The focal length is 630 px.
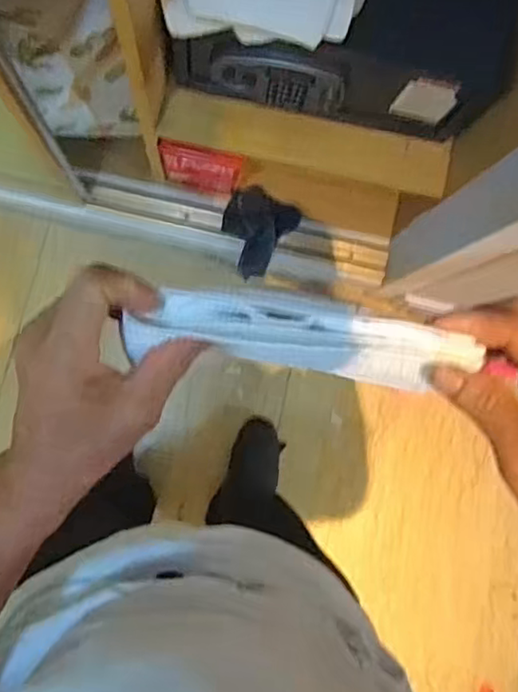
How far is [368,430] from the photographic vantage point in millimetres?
1252

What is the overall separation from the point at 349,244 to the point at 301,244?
0.09m

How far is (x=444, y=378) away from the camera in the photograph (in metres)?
0.32

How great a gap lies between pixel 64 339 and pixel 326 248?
3.056ft

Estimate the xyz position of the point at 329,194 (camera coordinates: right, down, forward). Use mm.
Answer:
(137, -303, 1218)

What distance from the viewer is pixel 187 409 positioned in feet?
4.05

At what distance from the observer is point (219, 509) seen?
1.16m

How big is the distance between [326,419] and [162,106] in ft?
2.16

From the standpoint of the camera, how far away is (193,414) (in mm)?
1236

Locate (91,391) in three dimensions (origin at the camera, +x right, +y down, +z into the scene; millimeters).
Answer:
(-77, 20, 286)

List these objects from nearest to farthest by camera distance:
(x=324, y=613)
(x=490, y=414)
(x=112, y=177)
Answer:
(x=490, y=414)
(x=324, y=613)
(x=112, y=177)

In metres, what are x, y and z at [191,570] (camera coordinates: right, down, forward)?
(-0.044, 0.139, 0.417)

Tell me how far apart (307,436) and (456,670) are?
479mm

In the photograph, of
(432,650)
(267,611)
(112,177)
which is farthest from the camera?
(432,650)

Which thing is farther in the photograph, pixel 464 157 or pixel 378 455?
pixel 378 455

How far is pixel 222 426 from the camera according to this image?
122.4 cm

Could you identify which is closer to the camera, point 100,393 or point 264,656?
point 100,393

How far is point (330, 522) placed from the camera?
124.3cm

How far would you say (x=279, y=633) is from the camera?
1.178 ft

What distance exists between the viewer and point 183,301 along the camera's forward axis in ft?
1.04

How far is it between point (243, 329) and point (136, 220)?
909 mm

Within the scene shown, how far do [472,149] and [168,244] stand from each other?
1.860ft

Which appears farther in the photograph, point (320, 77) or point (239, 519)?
point (239, 519)
